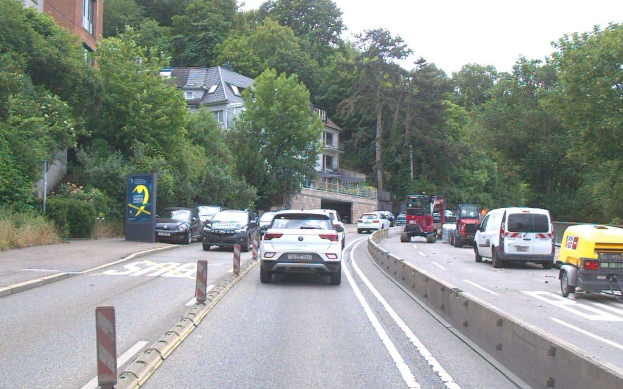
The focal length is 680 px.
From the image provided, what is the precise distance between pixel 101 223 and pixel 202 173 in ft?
46.6

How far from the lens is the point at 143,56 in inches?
1318

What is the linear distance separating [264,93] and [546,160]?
2368 centimetres

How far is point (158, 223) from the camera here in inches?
1109

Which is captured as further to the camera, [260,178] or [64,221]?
[260,178]

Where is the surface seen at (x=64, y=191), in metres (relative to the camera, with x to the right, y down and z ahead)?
(-9.99, -0.13, 27.31)

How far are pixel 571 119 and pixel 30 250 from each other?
20.1 metres

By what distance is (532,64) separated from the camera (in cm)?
5555

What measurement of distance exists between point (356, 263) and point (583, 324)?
1125cm

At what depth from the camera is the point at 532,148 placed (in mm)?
56467

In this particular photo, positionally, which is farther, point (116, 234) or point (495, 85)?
point (495, 85)

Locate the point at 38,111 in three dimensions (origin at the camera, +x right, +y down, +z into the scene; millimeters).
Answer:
(-9785, -2836, 24261)

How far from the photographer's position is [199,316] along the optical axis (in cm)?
949

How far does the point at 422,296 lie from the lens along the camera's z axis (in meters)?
12.4

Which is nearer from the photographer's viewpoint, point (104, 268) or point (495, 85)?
point (104, 268)

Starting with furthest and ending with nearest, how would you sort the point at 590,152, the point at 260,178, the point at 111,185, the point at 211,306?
the point at 260,178
the point at 111,185
the point at 590,152
the point at 211,306

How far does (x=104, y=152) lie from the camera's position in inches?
1249

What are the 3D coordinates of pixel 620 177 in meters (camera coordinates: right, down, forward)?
(12.27, -0.66, 27.02)

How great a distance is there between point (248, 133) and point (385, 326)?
53.9m

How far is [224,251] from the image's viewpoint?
83.3ft

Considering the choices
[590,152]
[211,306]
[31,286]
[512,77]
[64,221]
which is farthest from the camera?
[512,77]

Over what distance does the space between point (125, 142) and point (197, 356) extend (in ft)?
84.9

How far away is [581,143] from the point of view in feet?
87.3
